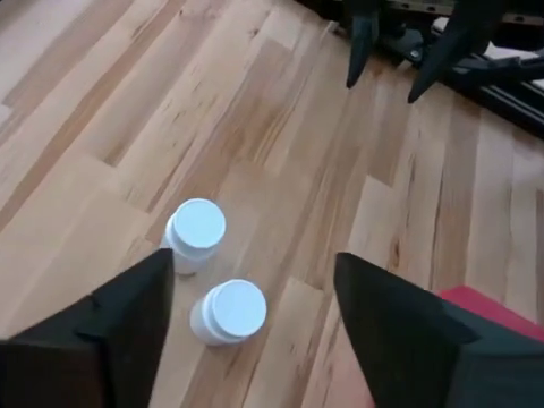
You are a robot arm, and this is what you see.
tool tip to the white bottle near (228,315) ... 5.1 in
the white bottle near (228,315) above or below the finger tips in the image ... below
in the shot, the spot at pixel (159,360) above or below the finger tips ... below
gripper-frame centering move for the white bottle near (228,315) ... left by 0.4 in, then down by 3.4 in
